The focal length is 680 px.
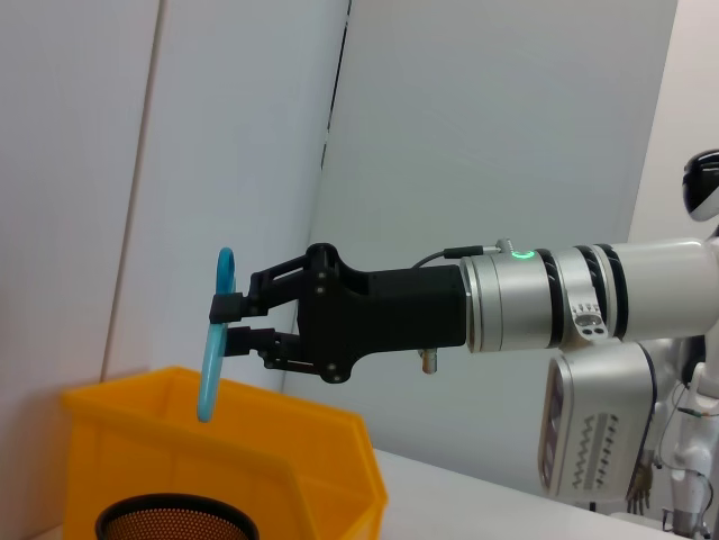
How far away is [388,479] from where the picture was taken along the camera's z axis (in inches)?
30.30

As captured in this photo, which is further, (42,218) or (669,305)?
(42,218)

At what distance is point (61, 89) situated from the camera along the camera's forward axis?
1.509 feet

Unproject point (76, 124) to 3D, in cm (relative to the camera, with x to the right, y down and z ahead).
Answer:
(-19.2, -10.4, 48.1)

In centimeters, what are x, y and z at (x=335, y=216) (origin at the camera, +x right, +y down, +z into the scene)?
(-2.3, -7.8, 93.9)

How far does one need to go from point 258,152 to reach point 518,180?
328 millimetres

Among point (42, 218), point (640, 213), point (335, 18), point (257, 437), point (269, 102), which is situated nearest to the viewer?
point (42, 218)

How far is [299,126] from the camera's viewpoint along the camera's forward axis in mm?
840

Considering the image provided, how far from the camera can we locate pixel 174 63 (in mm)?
569

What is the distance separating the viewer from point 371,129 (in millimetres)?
915

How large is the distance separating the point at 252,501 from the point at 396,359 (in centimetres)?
49.1

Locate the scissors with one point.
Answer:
[214, 338]

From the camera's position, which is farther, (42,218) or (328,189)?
(328,189)

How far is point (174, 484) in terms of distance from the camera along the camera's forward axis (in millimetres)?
469

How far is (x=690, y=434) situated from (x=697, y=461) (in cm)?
6.8

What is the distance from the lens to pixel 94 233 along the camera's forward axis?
0.526 meters

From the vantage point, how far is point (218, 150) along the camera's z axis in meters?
0.669

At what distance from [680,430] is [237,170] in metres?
1.541
